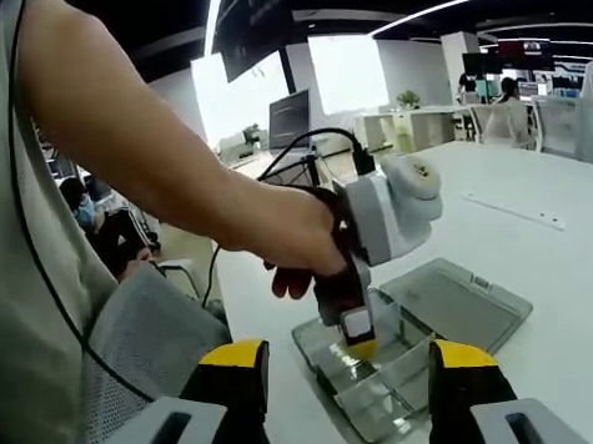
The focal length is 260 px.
> Which is closest to the camera between point column 458, row 31 and point column 453, row 89?
point column 458, row 31
> What's the depth of the box at column 383, row 403 in this frame, in m? Number only.
0.20
> Depth comparison between point column 398, row 40 and point column 176, row 161: which is farther?
point column 398, row 40
